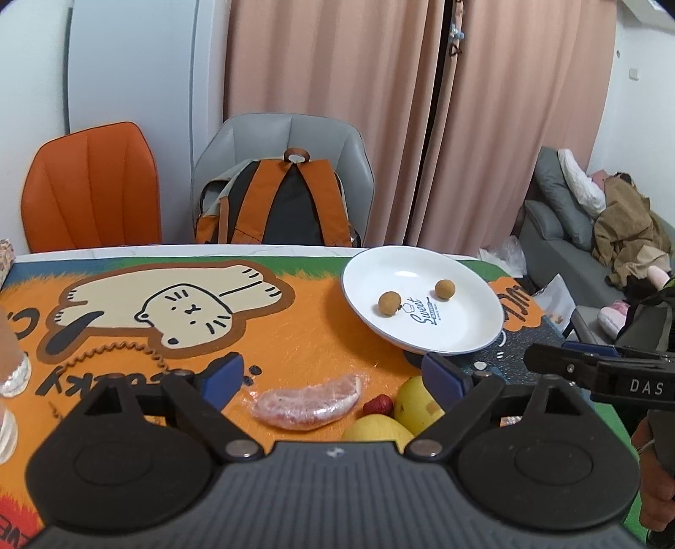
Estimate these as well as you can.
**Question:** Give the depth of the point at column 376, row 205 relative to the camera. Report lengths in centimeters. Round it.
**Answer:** 161 cm.

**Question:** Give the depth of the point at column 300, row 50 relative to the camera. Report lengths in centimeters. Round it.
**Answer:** 110 cm.

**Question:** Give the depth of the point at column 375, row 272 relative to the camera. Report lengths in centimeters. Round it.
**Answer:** 41 cm.

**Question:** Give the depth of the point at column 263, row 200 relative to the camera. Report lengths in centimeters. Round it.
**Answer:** 67 cm.

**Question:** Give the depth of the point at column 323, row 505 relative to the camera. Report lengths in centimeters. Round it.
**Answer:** 4 cm.

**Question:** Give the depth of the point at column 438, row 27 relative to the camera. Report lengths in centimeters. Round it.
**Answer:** 103 cm.

